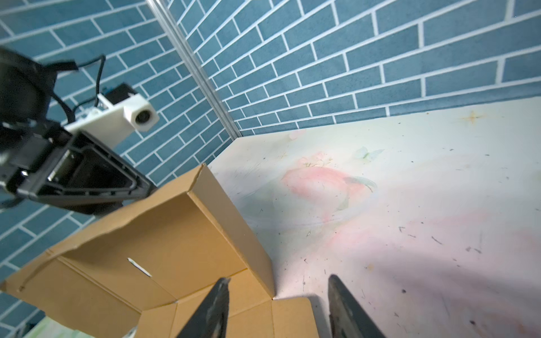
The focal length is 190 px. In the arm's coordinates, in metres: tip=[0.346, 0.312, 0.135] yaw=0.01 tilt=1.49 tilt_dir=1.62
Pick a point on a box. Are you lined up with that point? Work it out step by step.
Box: at (137, 269)
Where the gripper would land if it went straight down: below the image
Gap right in the image: about -0.208 m
Gap up in the image: about 0.093 m
Image right, in the arm's axes = (cos(yaw), sin(yaw)) = (cos(0.01), sin(0.01)) = (1.000, 0.010)
Image up, in the arm's axes = (-sin(yaw), cos(yaw)) = (-0.010, 1.000)
Move = gap right * image right + gap up * image up = -0.208 * (1.000, 0.010) + 0.093 * (-0.010, 1.000) = (-0.209, 0.091) m
New position = tip + move = (0.346, 0.312) + (-0.209, 0.091) = (0.137, 0.403) m
Distance to move = sqrt((-0.209)^2 + 0.091^2) = 0.228 m
Lined up (within 0.02 m)? 0.228 >= 0.02, so no
